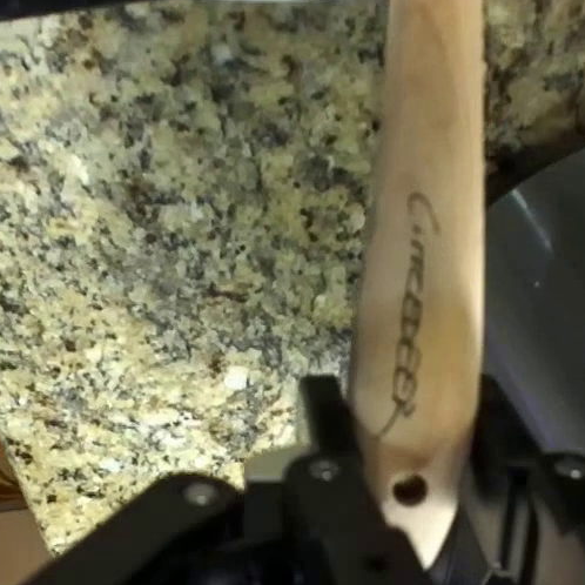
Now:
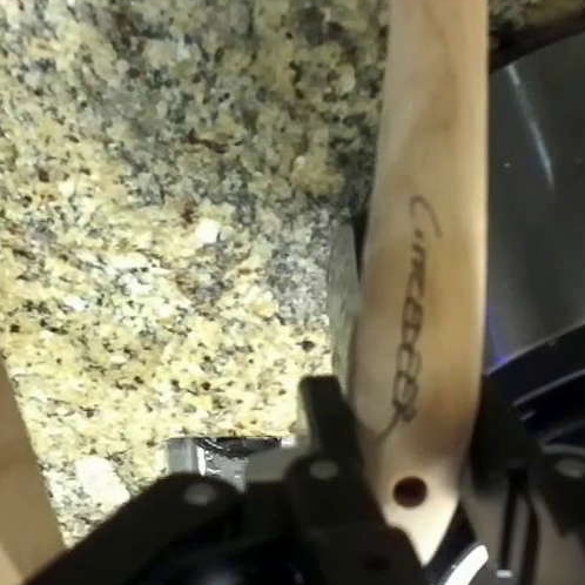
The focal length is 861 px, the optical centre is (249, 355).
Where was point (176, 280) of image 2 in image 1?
[210, 429]
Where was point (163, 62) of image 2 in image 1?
[178, 225]
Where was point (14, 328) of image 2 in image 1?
[51, 498]
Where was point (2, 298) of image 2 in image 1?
[37, 470]
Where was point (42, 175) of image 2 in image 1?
[69, 345]
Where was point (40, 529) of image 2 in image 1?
out of view
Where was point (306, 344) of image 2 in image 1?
hidden
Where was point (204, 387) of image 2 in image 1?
hidden
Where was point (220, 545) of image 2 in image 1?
on the gripper
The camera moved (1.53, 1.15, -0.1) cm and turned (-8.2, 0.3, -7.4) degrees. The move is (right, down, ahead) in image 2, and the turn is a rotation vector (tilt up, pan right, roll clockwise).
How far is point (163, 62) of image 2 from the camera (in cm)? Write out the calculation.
In image 1: (178, 225)
Lens distortion: small
Without the rotation = (178, 225) rotated by (8.2, -0.3, 7.4) degrees = (197, 87)
Parallax in x = 197 - 163 = 34 px
Pixels from centre = 197 - 249 = -52 px
Depth = (focal length × move right - pixels from centre × move ahead) / parallax = (861 × 1.53 - (-52) × (-0.1)) / 34 = (1317.33 - 5.2) / 34 = 1312.13 / 34 = 38.6 cm
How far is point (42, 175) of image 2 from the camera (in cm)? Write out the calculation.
In image 1: (69, 345)
Lens distortion: small
Without the rotation = (69, 345) rotated by (8.2, -0.3, 7.4) degrees = (73, 197)
Parallax in x = 73 - 42 = 31 px
Pixels from centre = 73 - 249 = -176 px
Depth = (focal length × move right - pixels from centre × move ahead) / parallax = (861 × 1.53 - (-176) × (-0.1)) / 31 = (1317.33 - 17.6) / 31 = 1299.73 / 31 = 41.9 cm
